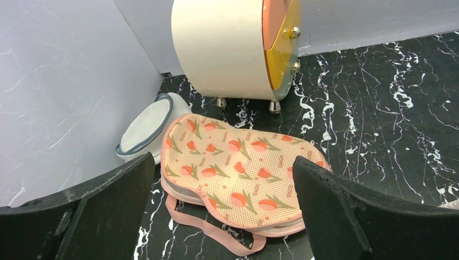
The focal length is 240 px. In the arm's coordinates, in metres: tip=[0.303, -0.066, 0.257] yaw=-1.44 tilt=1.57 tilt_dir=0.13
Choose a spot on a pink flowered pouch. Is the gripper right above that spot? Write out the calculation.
Pink flowered pouch: at (237, 168)
Where the gripper would land: (272, 253)
Gap right in the picture ≈ -0.039 m
Gap up in the picture ≈ 0.129 m
Picture right, in the arm's axes = (cos(yaw), sin(yaw)) = (cos(-1.44), sin(-1.44)) = (0.130, -0.991)
Picture up, in the arm's axes = (-sin(yaw), cos(yaw)) = (0.991, 0.130)
Move = gap right · picture right + gap up · picture up = -0.039 · (0.130, -0.991) + 0.129 · (0.991, 0.130) = (0.123, 0.055) m
Target = tip + move = (0.303, -0.066) + (0.123, 0.055) = (0.426, -0.011) m
Distance to move = √(0.123² + 0.055²) = 0.135 m
Lined up (within 0.02 m)? 0.135 ≥ 0.02, so no
